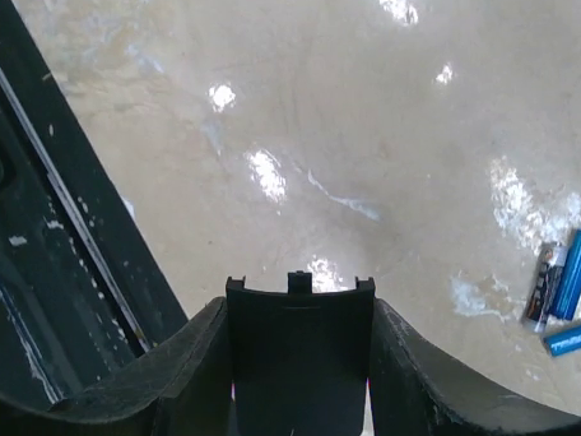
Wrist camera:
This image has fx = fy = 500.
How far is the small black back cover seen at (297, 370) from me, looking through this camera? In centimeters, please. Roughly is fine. ~14 cm
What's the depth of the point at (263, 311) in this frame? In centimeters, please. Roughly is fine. ~13 cm
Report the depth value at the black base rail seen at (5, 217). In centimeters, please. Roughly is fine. ~32 cm
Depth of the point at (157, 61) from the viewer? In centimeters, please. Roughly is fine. ~29 cm
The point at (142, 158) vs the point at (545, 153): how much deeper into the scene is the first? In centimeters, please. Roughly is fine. ~6 cm
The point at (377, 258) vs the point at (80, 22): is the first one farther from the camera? no
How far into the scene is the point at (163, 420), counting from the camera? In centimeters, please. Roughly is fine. ~7 cm
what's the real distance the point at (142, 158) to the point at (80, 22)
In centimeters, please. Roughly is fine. ~9 cm
